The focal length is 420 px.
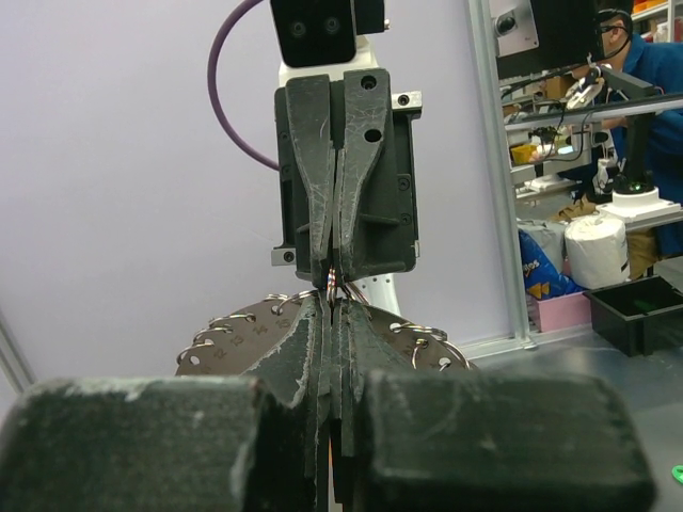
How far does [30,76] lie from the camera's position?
682 millimetres

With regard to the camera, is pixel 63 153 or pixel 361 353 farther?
pixel 63 153

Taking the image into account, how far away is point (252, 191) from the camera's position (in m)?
0.744

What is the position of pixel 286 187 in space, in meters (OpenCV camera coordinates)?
(-0.029, -0.037, 0.216)

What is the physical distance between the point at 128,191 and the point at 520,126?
76.9 centimetres

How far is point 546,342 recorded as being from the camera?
78.2 cm

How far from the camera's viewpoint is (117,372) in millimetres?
847

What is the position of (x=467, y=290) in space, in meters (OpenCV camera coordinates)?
(0.241, 0.062, 0.803)

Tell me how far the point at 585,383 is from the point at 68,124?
2.831ft

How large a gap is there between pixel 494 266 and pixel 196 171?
57.1 cm

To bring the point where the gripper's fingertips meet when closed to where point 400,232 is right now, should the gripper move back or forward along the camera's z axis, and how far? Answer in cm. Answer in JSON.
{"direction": "forward", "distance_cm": 5.5}

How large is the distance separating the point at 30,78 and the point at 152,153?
22.0 cm

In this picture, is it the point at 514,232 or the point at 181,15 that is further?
the point at 514,232

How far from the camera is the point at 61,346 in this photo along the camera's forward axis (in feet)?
2.718

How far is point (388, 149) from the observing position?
0.661 ft

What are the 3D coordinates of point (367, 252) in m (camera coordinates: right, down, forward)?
(0.011, -0.003, 0.188)

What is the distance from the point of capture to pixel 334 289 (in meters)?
0.136

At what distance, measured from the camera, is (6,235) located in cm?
76.1

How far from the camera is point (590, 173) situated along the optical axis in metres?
1.502

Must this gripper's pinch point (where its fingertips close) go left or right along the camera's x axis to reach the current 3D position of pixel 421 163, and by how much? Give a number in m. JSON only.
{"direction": "right", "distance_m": 0.141}

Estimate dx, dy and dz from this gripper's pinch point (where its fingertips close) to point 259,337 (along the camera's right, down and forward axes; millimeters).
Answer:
(-29, 13, 17)

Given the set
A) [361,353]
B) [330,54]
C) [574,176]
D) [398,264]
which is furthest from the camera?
[574,176]

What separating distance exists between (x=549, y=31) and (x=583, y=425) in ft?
2.820

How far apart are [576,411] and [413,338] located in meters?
0.137

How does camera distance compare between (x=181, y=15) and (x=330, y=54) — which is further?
(x=181, y=15)

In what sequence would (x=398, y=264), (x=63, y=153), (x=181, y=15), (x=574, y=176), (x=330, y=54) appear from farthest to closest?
(x=574, y=176)
(x=63, y=153)
(x=181, y=15)
(x=330, y=54)
(x=398, y=264)

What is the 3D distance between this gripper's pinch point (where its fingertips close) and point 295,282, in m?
0.653
